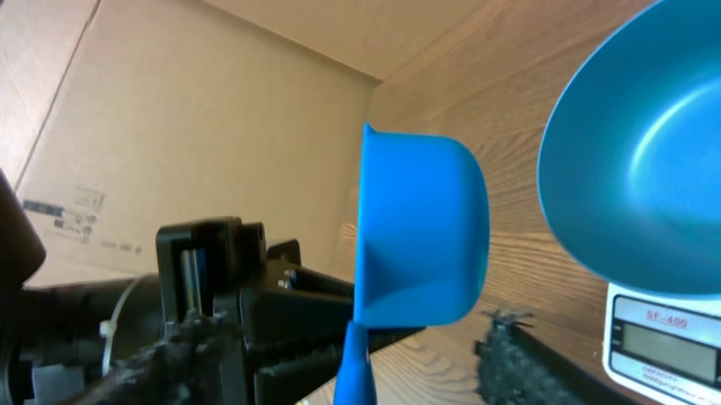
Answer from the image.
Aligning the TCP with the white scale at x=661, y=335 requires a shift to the right.
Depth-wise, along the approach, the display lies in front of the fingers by 3.7 in.
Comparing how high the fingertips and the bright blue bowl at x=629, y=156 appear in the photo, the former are lower.
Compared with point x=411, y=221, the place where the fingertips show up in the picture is lower.
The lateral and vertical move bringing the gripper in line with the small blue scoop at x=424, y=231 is 0.9 in right and 0.4 in up.
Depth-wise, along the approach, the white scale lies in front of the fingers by 4.3 in.
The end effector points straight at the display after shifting 8.0 in right and 4.3 in down.
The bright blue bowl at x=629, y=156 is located 10.5 in from the end effector's fingertips.
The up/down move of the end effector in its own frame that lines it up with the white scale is 4.3 in down.
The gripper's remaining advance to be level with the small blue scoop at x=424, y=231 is 1.4 in.
